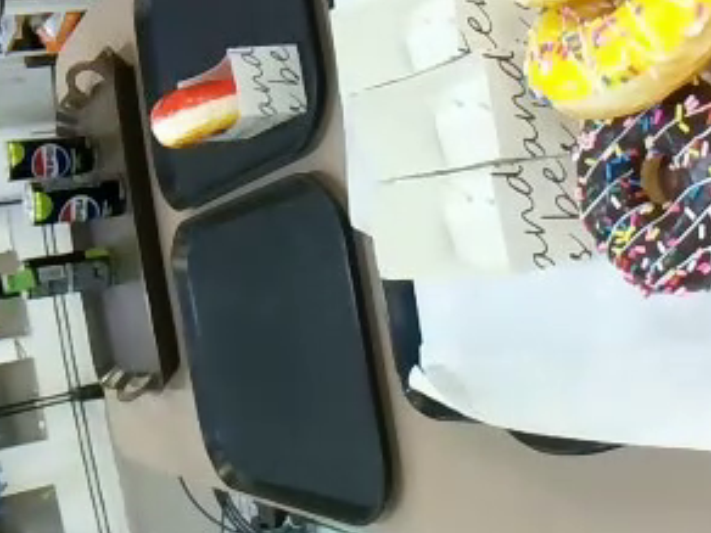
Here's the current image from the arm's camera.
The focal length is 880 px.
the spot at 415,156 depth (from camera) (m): 0.484
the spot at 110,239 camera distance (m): 1.027
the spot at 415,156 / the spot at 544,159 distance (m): 0.116
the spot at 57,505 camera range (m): 4.271
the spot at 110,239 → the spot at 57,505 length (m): 3.694
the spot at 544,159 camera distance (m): 0.380
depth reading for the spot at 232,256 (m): 0.743
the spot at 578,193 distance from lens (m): 0.381
